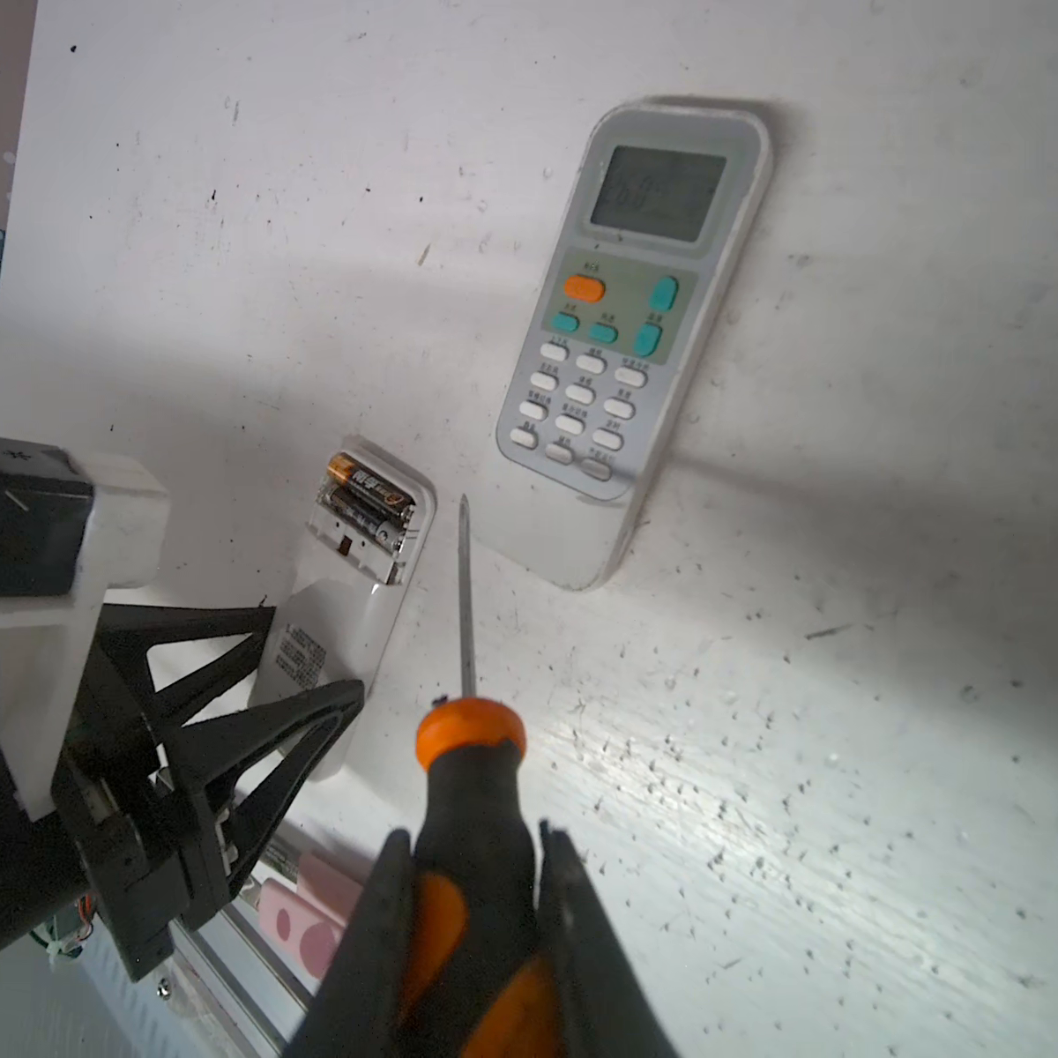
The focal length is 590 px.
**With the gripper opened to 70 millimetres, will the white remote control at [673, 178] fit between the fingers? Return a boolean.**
True

